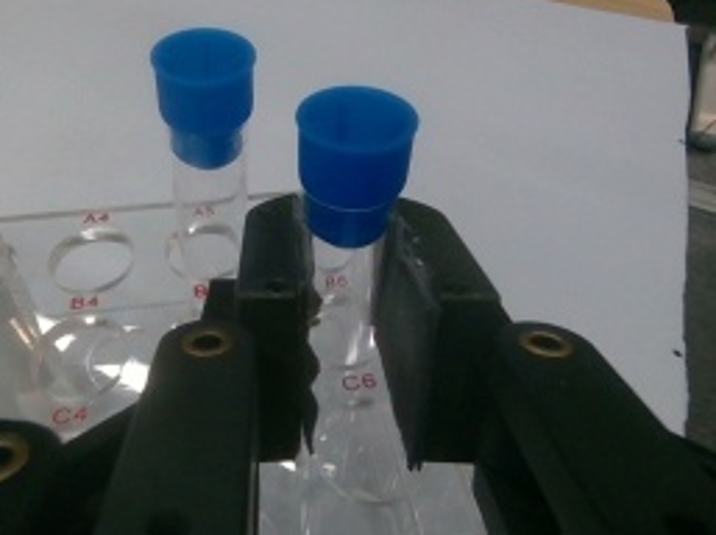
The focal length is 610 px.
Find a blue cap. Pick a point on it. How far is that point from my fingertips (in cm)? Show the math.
Where the fingertips would meet: pixel (328, 251), depth ≈ 11.2 cm
Blue cap: pixel (201, 57), depth ≈ 8.4 cm
Ahead = object depth - fingertip depth = 8.4 - 11.2 = -2.8 cm
Right of the fingertips ≈ -2.0 cm
Down from the fingertips ≈ -2.9 cm
Straight-line distance = √(ahead² + right² + down²) = √((-2.8)² + (-2.0)² + (-2.9)²) = 4.5 cm
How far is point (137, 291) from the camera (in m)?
0.211
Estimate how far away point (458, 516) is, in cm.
15.2
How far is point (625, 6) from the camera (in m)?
0.416
